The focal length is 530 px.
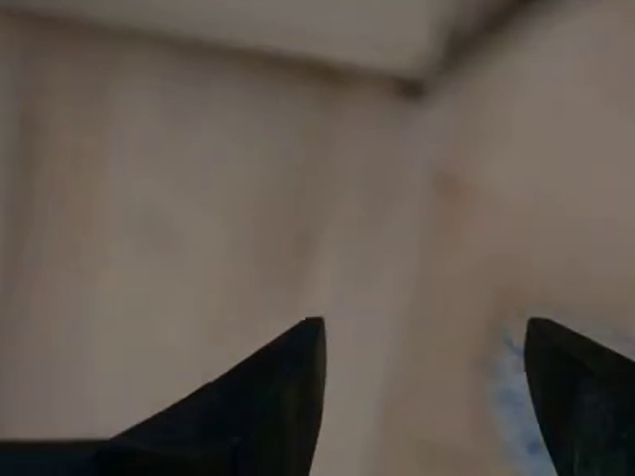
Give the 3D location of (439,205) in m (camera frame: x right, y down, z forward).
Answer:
(0.058, -0.015, 0.244)

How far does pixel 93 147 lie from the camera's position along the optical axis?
245 millimetres

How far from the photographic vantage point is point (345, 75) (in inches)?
9.36

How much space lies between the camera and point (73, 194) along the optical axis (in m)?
0.248

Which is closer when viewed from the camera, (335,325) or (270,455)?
(270,455)

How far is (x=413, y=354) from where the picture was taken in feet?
0.836

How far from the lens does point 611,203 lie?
0.241 m

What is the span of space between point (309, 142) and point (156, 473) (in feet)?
0.685

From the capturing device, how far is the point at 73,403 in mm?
261

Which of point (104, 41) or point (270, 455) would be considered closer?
point (270, 455)

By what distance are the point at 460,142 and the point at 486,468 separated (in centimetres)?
16.9

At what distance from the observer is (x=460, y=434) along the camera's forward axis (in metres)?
0.261

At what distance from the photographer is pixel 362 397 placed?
0.849 feet

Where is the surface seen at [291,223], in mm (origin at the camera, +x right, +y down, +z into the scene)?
(-11, -7, 247)

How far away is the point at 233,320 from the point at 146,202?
0.066m

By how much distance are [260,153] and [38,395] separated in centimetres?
15.4

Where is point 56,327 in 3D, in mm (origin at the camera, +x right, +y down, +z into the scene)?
(-118, 41, 256)

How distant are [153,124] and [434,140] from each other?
12.5 cm

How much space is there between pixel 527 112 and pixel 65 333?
237 millimetres

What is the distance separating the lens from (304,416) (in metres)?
0.085
